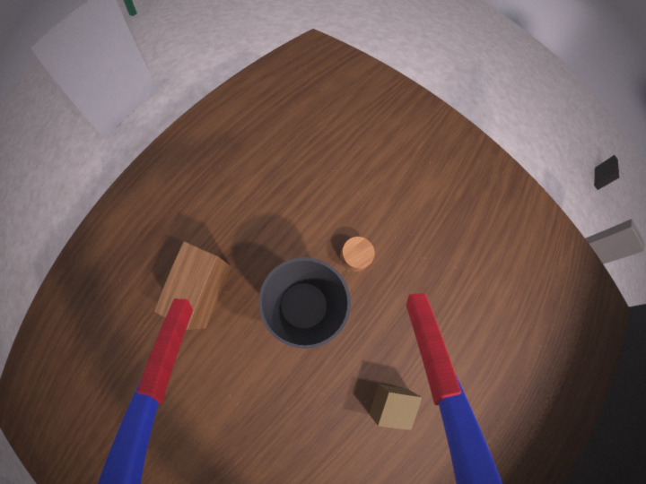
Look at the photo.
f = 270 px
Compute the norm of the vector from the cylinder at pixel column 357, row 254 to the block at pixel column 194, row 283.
Approx. 18.3 cm
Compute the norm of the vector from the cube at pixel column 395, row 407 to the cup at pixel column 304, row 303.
Approx. 15.8 cm
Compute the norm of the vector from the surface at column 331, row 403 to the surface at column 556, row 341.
Approx. 38.9 cm
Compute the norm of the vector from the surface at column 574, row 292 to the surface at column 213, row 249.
Approx. 61.1 cm
